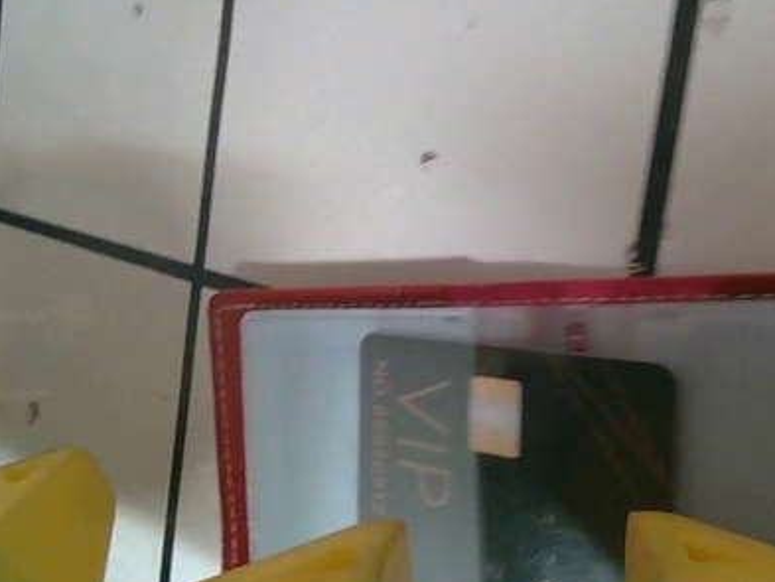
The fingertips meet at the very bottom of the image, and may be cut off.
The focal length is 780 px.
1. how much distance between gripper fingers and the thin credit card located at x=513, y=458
It measures 0.9 in.
